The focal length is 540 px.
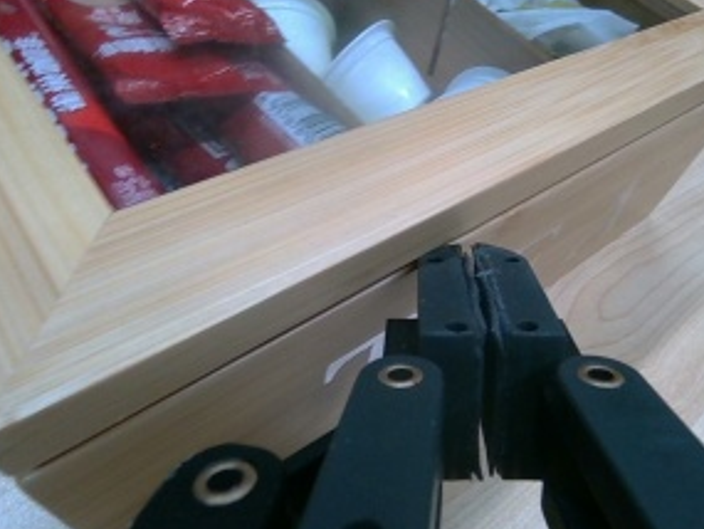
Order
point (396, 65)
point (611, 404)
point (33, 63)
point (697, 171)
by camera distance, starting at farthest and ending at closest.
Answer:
1. point (697, 171)
2. point (396, 65)
3. point (33, 63)
4. point (611, 404)

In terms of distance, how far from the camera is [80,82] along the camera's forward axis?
0.372 ft

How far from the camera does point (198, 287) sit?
0.07m

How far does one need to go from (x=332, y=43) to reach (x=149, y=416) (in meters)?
0.15

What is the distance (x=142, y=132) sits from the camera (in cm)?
11.3

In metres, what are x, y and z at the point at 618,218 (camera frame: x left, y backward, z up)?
(-0.099, -0.188, 0.017)

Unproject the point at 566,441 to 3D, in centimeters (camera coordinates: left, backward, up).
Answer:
(-2.7, -6.4, -2.2)

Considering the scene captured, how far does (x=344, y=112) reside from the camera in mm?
126

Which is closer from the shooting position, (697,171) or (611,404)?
(611,404)

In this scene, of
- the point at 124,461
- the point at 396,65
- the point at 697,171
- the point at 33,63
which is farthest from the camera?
the point at 697,171

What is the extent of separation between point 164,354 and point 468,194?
0.178 ft

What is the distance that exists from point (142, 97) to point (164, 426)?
0.06 meters

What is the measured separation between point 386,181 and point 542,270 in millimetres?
98

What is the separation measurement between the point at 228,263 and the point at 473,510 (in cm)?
10.9

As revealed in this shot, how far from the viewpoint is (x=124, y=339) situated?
6.8cm

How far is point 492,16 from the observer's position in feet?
0.53

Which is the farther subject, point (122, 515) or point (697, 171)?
point (697, 171)

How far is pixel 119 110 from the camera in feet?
0.36

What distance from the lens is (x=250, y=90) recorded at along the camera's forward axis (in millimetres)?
123

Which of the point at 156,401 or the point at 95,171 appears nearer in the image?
the point at 156,401

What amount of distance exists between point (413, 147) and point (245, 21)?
58 millimetres

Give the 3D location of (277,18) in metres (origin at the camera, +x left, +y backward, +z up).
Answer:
(0.023, -0.174, 0.079)

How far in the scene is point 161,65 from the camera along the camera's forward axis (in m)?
0.12
